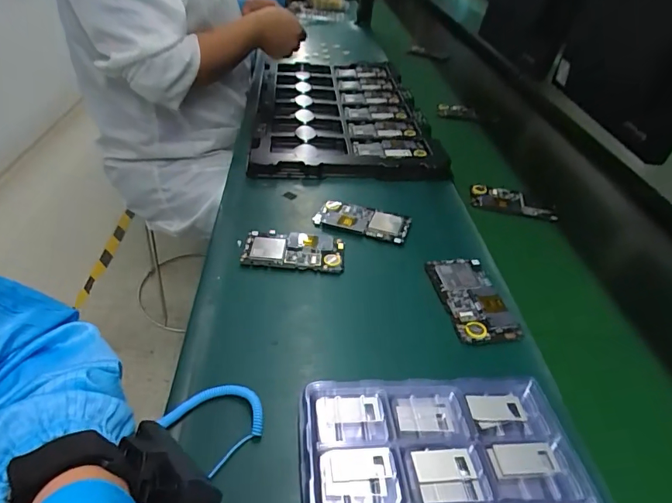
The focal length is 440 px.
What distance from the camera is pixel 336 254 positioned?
0.55 metres

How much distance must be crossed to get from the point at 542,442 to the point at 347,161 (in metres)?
0.50

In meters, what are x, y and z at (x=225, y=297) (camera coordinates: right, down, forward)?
(-0.126, 0.053, 0.494)

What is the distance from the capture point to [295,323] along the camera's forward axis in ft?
1.55

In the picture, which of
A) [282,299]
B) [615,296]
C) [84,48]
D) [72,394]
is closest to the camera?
[72,394]

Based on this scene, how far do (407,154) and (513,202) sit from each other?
0.19 meters

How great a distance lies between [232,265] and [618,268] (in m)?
0.71

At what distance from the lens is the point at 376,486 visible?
32.6 cm

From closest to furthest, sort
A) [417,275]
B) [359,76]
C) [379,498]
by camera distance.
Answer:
[379,498] → [417,275] → [359,76]

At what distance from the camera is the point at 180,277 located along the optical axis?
1460mm

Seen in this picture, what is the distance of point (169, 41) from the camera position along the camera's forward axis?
0.67 metres

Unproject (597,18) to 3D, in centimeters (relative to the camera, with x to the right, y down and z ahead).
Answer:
(52.7, -47.5, 95.4)

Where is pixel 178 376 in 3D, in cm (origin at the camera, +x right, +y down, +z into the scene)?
(-15.5, 12.3, 42.2)

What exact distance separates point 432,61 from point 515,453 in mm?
1123

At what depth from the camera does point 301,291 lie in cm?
51.1

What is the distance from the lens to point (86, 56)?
78.6 centimetres

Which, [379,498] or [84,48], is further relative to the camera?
[84,48]

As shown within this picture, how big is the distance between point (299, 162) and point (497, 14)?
0.78 meters

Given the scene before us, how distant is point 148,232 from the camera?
143.2cm

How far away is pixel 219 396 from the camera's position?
395 millimetres

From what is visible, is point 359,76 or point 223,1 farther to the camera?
point 359,76

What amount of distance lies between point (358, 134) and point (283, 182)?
216mm

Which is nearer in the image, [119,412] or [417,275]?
[119,412]
